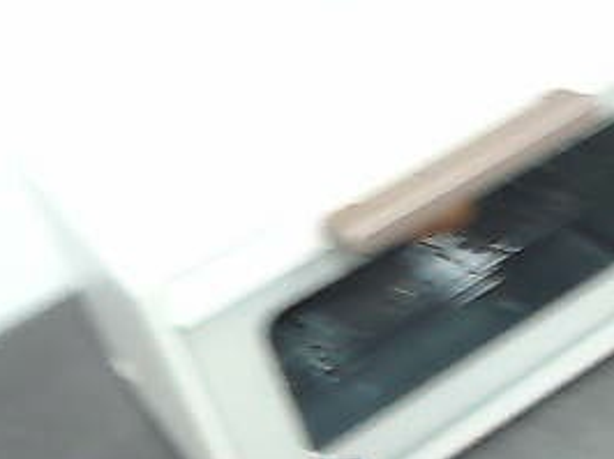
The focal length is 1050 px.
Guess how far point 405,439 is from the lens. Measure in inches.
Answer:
20.1in from the camera.
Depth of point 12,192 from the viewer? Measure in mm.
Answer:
Maybe 760mm.
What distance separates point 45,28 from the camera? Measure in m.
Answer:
Its depth is about 0.735m.
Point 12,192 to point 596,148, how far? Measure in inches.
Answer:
That's roughly 16.8in.
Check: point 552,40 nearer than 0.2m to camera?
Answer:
no
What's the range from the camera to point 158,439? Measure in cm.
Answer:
About 64.0cm.
